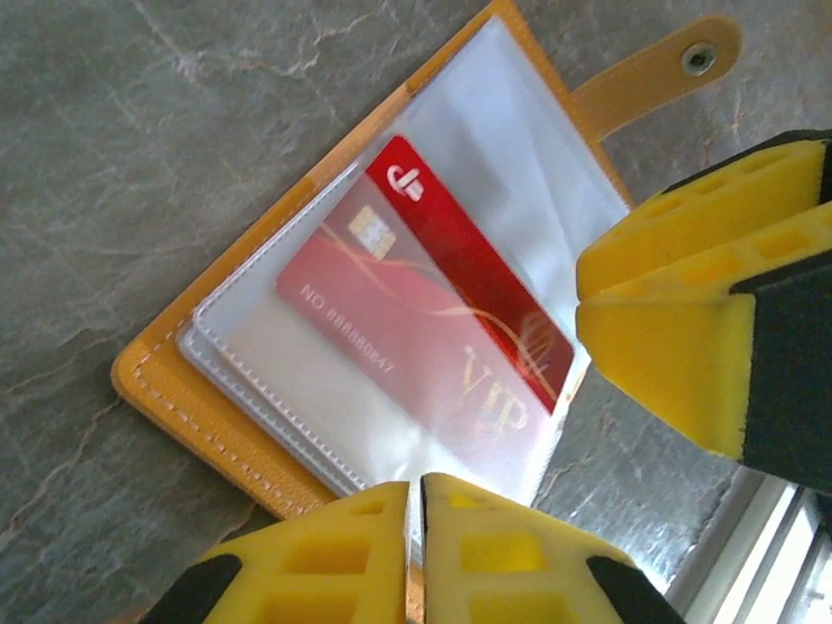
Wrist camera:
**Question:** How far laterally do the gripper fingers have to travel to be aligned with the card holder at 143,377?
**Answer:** Left: 2 inches.

